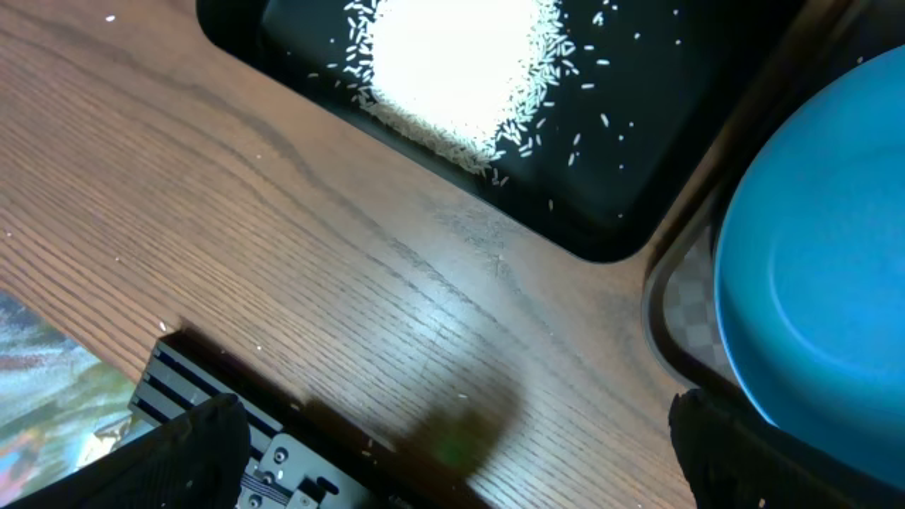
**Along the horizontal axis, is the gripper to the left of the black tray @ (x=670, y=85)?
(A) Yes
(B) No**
A

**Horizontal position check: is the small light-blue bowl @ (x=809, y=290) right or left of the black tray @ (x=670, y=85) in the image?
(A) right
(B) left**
A

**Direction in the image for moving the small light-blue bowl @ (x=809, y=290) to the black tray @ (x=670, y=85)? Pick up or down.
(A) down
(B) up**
B

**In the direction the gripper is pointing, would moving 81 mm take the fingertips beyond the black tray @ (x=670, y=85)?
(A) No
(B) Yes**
A

